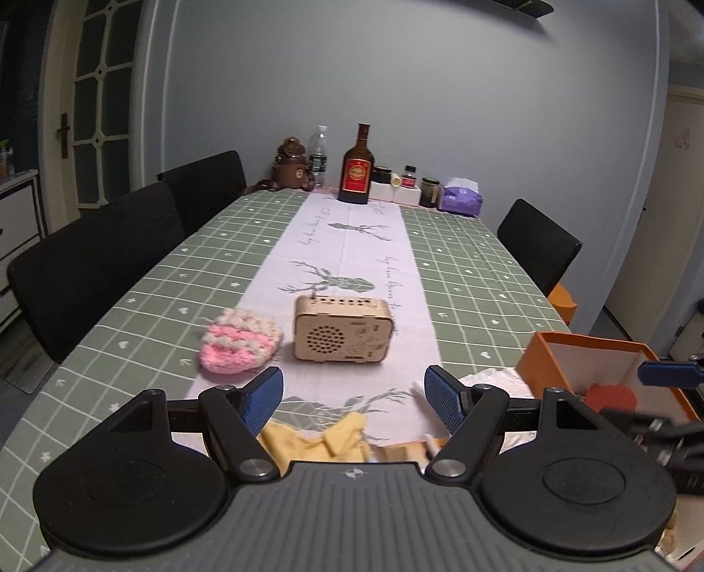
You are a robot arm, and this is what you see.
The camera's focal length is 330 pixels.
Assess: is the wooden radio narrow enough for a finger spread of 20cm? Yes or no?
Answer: yes
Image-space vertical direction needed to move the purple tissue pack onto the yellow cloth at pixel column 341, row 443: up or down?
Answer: down
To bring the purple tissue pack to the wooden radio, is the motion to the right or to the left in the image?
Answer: left
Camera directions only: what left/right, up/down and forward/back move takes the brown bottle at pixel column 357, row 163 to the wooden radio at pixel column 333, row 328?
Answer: left: 3.5cm, down: 42.9cm and back: 56.8cm
